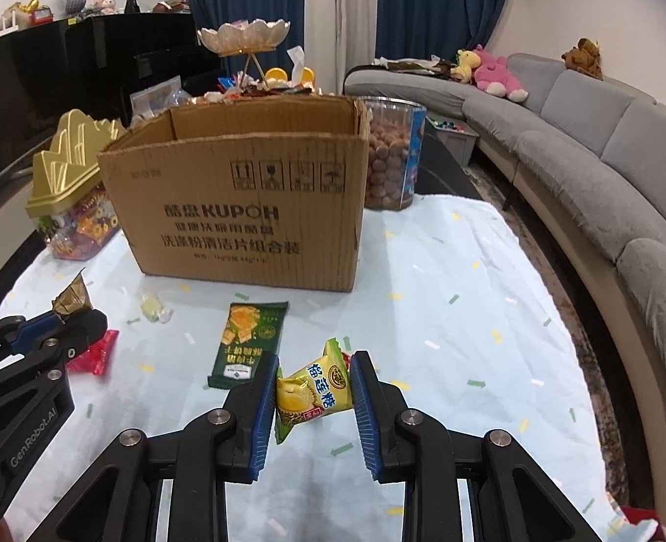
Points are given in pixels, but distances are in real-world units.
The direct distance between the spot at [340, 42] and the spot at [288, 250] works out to 2.463 metres.
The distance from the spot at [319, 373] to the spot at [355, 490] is 0.113 metres.
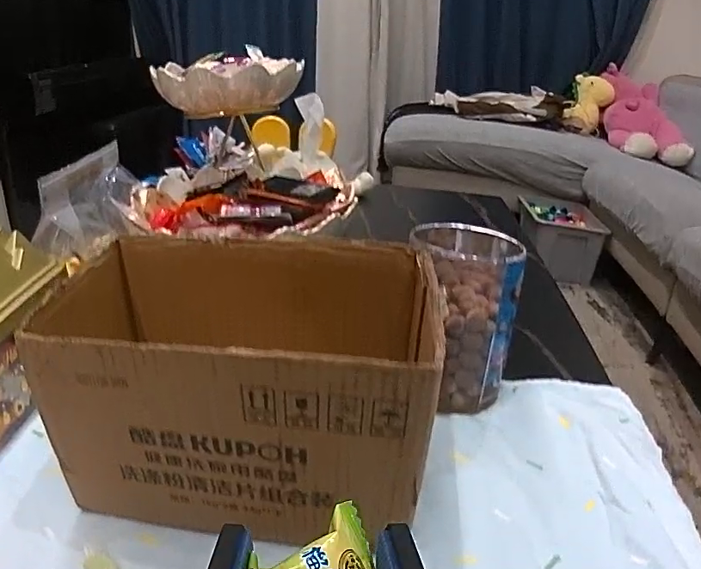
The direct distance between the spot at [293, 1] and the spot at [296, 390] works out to 2.532 metres.
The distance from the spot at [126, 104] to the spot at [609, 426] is 2.254 metres.
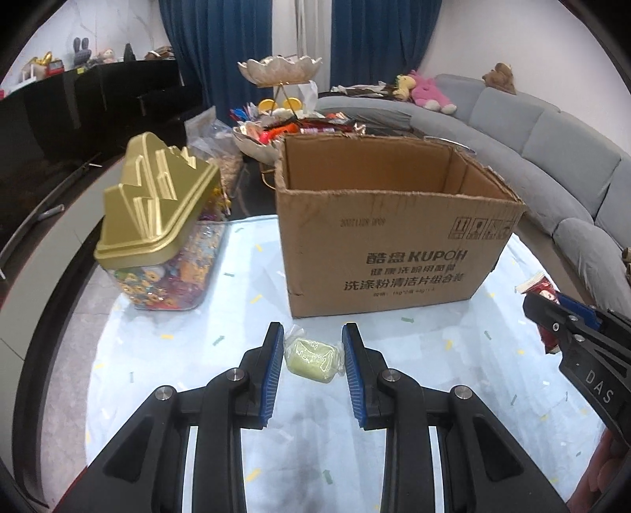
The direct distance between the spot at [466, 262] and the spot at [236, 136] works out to 0.425 metres.
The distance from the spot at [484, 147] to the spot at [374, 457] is 1.312 metres.
